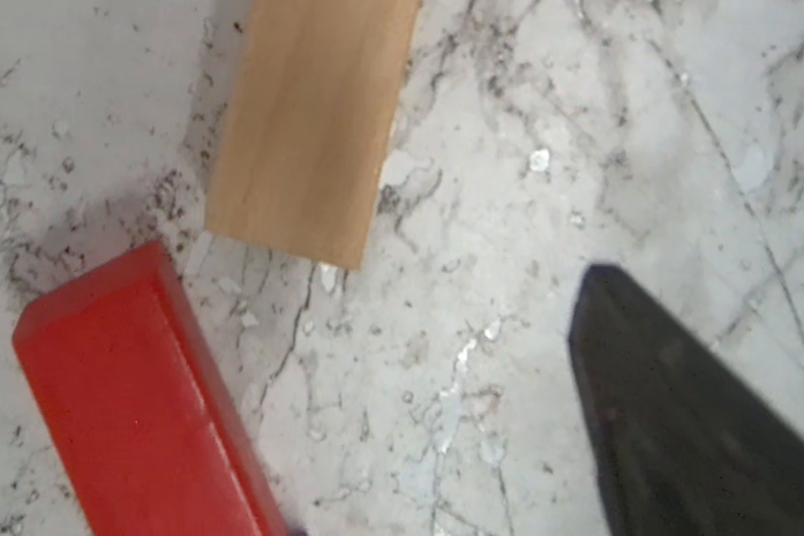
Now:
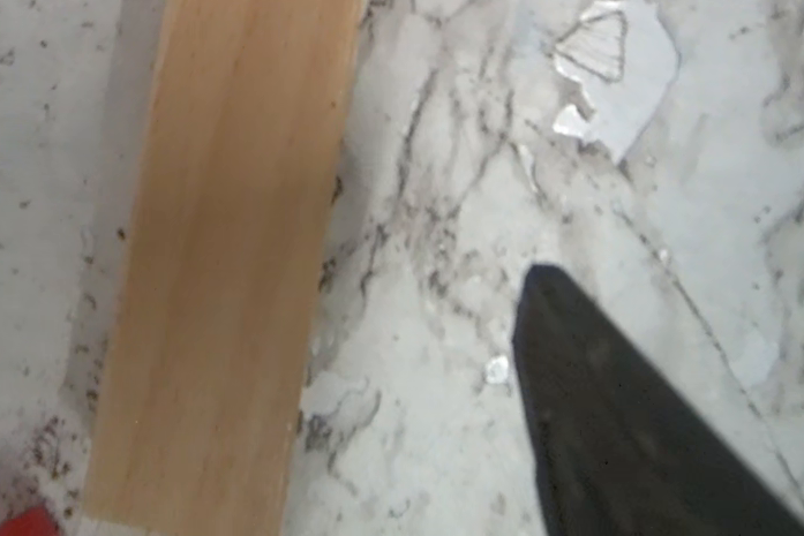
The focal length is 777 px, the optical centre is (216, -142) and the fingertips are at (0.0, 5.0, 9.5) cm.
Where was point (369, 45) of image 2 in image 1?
out of view
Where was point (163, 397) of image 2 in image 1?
[275, 141]
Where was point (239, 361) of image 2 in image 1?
[336, 122]
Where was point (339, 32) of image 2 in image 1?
out of view
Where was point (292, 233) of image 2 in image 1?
[387, 19]
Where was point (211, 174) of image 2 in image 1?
out of view
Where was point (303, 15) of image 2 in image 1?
out of view
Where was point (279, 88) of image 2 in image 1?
out of view
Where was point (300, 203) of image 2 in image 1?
out of view
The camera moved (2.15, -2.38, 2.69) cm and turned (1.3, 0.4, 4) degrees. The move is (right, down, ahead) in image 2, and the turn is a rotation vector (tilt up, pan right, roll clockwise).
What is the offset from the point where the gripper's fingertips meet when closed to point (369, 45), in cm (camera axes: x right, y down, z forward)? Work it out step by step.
Match in image 1: out of view, so can't triangulate
Depth by eye ~ 13.2 cm
Right of the camera ~ 2.6 cm
Down from the camera ~ 3.0 cm
Offset = (right, down, depth) - fingertips = (2.6, 3.0, 13.2) - (0.0, 5.0, 9.5) = (2.6, -2.0, 3.7) cm
Would the fingertips close on that exact spot? no
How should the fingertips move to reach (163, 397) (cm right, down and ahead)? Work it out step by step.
Match in image 1: (275, 141)
Lens distortion: small
With the camera's turn undone = (275, 141) rotated by (-1.3, -0.4, -4) degrees = (290, 156)
Disparity in y = 156 - 397 = -241 px
Pixels from centre = 156 - (-142) = 298 px
Depth = (focal length * move down - pixels from centre * move ahead) / disparity = (777 * (-2.38) - 298 * 2.69) / (-241) = (-1849.26 - 801.62) / (-241) = -2650.88 / (-241) = 11.0 cm
Right of the camera ~ -0.8 cm
Down from the camera ~ 7.1 cm
Offset = (right, down, depth) - fingertips = (-0.8, 7.1, 11.0) - (0.0, 5.0, 9.5) = (-0.8, 2.1, 1.5) cm
Would the fingertips close on that exact spot? no
